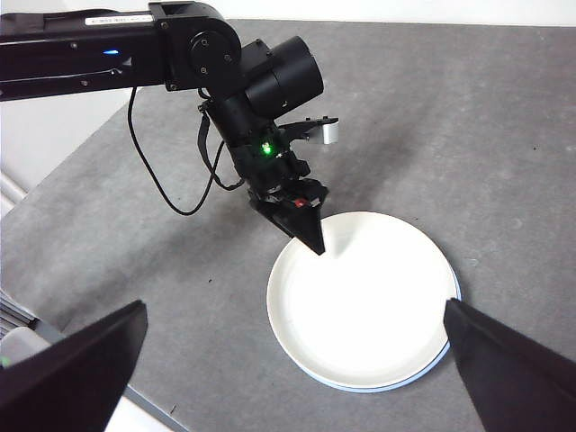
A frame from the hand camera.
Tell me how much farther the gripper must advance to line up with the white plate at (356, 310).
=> ~28.1 cm
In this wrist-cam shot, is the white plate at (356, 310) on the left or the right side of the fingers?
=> Right
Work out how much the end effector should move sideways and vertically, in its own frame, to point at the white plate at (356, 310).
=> 6.9 cm right / 19.2 cm down
